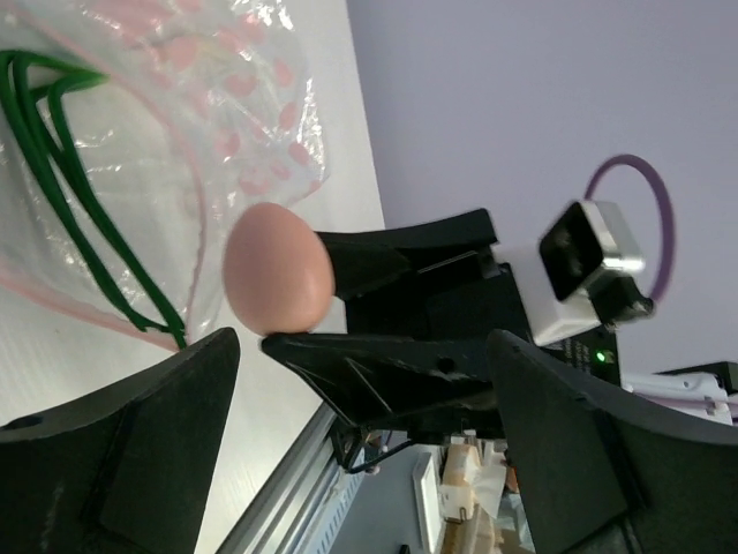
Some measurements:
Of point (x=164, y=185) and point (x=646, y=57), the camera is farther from point (x=646, y=57).
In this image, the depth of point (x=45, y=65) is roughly 0.244 meters.
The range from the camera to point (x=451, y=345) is 0.207 meters.
